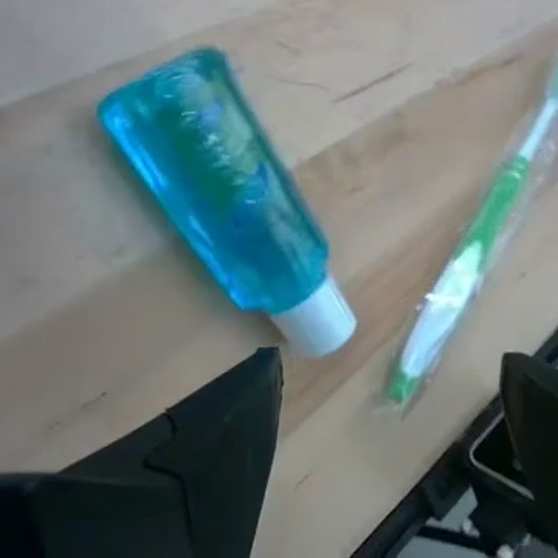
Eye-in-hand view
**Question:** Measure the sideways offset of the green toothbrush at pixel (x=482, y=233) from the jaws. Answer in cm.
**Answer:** right 4.5 centimetres

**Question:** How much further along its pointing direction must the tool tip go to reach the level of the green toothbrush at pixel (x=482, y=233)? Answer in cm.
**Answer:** 10.4 centimetres

